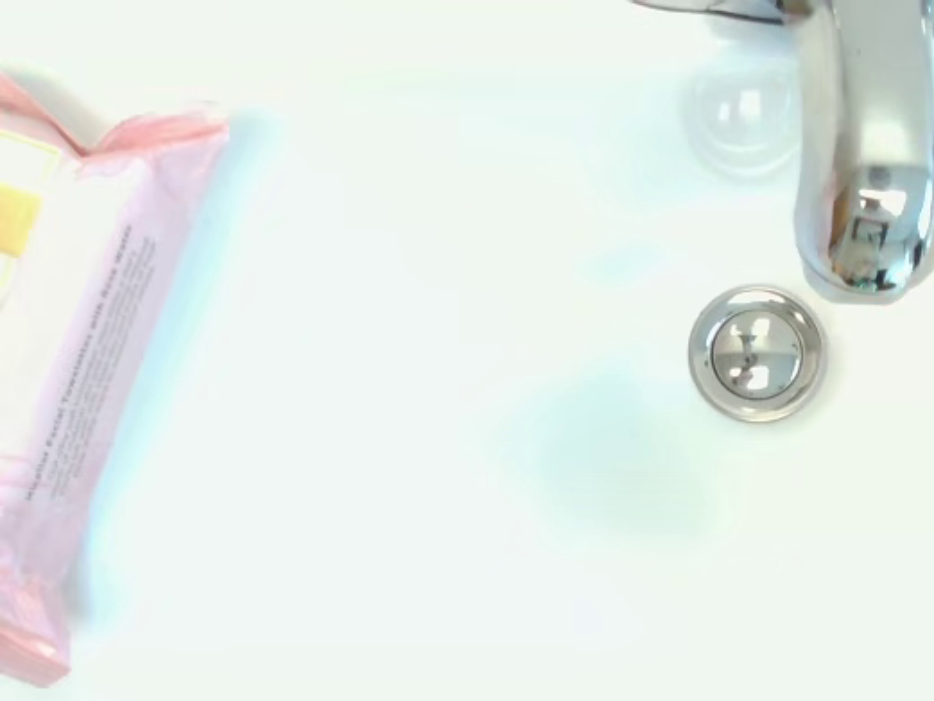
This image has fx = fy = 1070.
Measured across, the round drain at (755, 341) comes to 5.5 cm.
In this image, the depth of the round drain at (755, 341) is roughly 44.7 cm.
